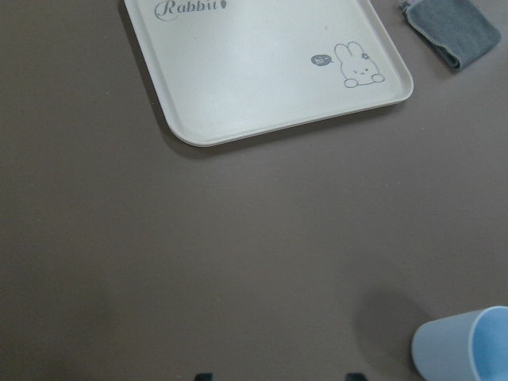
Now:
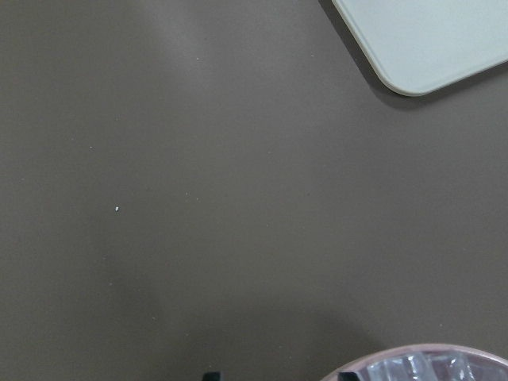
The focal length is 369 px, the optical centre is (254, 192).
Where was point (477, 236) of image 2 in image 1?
[236, 288]
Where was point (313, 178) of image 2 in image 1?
[75, 219]
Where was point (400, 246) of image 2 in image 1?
[154, 295]
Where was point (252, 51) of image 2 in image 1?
[41, 82]
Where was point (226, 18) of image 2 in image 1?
[22, 44]
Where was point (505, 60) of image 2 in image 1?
[297, 123]
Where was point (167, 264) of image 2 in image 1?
out of view
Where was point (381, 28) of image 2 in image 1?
[185, 78]
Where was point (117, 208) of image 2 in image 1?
out of view
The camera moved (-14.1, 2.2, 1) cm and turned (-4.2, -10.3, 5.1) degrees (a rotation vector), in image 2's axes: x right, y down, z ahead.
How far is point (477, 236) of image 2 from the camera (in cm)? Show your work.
Same point in image 1: (236, 288)
Lens distortion: small
With the camera's turn undone = (236, 288) rotated by (4.2, 10.3, -5.1) degrees = (310, 259)
Disparity in x = 310 - 477 = -167 px
Pixels from centre = 310 - 254 = 56 px
Depth = (focal length · move right - pixels from centre · move ahead) / disparity = (369 · (-14.1) - 56 · 1) / (-167) = (-5202.9 - 56) / (-167) = -5258.9 / (-167) = 31.5 cm
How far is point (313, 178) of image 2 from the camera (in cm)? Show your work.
Same point in image 1: (75, 219)
Lens distortion: small
With the camera's turn undone = (75, 219) rotated by (4.2, 10.3, -5.1) degrees = (153, 203)
Disparity in x = 153 - 313 = -160 px
Pixels from centre = 153 - 254 = -101 px
Depth = (focal length · move right - pixels from centre · move ahead) / disparity = (369 · (-14.1) - (-101) · 1) / (-160) = (-5202.9 - (-101)) / (-160) = -5101.9 / (-160) = 31.9 cm
